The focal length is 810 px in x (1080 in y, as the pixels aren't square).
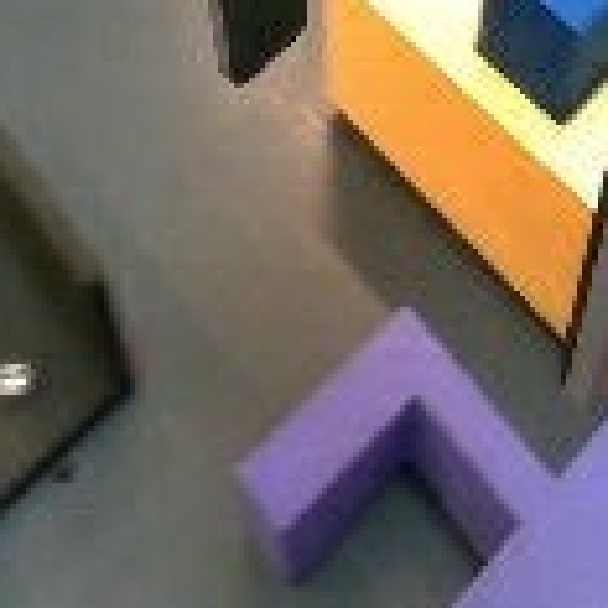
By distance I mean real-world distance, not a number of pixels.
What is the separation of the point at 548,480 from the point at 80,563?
0.144 metres

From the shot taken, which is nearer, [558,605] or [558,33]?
[558,605]

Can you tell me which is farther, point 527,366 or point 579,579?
point 527,366

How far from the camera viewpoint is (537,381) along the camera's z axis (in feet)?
0.910

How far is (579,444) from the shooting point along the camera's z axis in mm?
266

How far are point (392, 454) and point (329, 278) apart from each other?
6.6 centimetres

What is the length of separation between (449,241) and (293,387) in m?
0.075

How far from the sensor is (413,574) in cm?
24.8

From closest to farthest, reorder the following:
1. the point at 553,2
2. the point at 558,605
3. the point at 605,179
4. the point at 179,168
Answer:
the point at 605,179
the point at 558,605
the point at 553,2
the point at 179,168

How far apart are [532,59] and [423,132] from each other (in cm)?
5.0

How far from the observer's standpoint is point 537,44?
25.2cm

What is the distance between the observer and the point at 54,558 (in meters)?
0.257

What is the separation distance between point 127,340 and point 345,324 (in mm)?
77

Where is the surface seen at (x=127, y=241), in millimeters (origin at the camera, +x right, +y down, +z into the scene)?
(-66, -17, 313)

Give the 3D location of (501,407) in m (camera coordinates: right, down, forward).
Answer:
(0.068, 0.027, 0.273)

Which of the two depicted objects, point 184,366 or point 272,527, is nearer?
point 272,527

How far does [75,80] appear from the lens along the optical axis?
354 millimetres

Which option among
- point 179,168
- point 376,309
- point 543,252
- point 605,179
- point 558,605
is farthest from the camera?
point 179,168

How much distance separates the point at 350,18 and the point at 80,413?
142mm

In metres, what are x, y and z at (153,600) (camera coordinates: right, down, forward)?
(-0.046, 0.068, 0.249)

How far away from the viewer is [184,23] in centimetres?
36.8

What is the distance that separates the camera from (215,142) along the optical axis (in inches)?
13.17

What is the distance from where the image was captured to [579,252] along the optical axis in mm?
255
